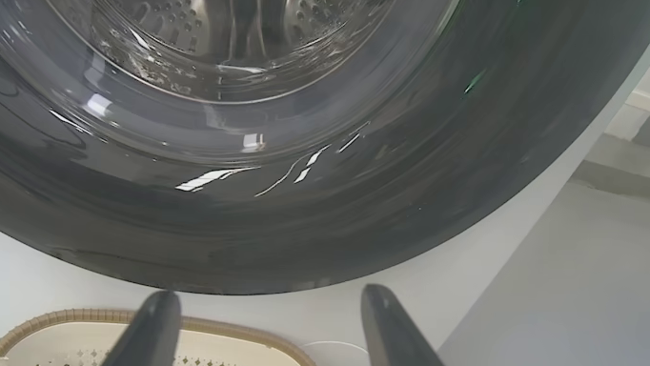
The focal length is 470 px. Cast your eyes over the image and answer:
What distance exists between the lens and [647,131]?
138.1cm

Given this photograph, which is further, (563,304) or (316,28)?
(563,304)

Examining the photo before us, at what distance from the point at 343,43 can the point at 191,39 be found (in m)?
0.104

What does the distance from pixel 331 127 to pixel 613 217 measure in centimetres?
105.2

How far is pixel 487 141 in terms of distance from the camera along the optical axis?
0.289 metres

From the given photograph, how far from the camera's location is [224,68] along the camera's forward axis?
1.099ft

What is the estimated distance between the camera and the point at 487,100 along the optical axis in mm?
281

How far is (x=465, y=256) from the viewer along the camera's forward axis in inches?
16.03

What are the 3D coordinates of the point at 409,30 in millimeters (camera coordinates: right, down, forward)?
(50, -91, 296)

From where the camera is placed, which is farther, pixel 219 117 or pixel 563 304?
pixel 563 304

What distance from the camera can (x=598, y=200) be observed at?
3.855 ft

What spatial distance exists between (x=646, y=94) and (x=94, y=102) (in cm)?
137.2

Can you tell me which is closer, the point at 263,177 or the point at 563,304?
the point at 263,177

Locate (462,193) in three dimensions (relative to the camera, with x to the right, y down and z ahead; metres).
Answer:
(0.086, 0.008, 0.304)

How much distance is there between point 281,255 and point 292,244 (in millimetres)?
13

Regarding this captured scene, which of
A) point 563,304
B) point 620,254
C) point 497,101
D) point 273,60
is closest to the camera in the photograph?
point 497,101

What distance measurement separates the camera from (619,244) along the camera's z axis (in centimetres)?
104.4

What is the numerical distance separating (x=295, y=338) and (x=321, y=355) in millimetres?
41

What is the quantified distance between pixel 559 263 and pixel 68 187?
34.95 inches

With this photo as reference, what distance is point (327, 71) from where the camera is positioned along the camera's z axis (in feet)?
1.069

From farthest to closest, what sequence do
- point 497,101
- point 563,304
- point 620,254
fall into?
1. point 620,254
2. point 563,304
3. point 497,101

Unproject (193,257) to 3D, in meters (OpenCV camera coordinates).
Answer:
(-0.094, 0.054, 0.331)

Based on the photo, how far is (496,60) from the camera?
0.273 metres
